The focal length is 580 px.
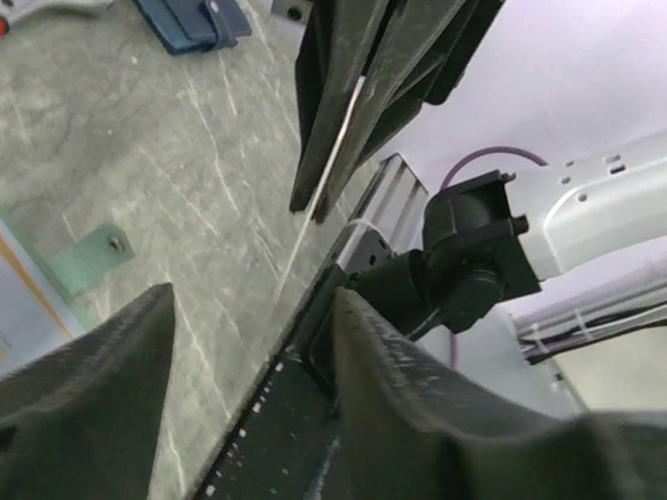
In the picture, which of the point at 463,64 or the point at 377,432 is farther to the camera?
the point at 463,64

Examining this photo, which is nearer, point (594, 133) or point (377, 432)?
point (377, 432)

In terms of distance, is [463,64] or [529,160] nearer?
[463,64]

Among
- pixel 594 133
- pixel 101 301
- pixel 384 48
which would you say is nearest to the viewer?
pixel 384 48

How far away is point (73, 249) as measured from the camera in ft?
0.949

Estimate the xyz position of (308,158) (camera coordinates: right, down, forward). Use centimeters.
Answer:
(-0.8, -2.8, 17.4)

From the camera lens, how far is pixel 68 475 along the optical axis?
0.071m

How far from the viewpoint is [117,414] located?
0.304 ft

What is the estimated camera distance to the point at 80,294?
0.928ft

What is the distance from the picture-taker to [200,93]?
443mm

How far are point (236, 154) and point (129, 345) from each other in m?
0.361

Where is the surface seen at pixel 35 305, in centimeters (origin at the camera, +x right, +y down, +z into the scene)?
(-13.2, 2.5, 24.4)

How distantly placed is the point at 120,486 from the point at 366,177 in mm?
549

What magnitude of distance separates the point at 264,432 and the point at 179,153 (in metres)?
0.194

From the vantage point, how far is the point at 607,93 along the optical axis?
0.621 m

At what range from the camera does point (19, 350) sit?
9.08 inches

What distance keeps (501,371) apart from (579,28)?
37.4cm

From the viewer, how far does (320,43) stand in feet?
0.668

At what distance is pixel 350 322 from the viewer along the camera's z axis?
0.119 m

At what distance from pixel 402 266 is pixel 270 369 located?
0.431 feet

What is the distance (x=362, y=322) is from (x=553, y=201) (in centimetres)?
29.9

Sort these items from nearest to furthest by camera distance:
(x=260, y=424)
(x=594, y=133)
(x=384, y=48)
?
(x=384, y=48) → (x=260, y=424) → (x=594, y=133)

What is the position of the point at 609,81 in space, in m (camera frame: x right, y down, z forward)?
(0.283, -0.174, 0.614)
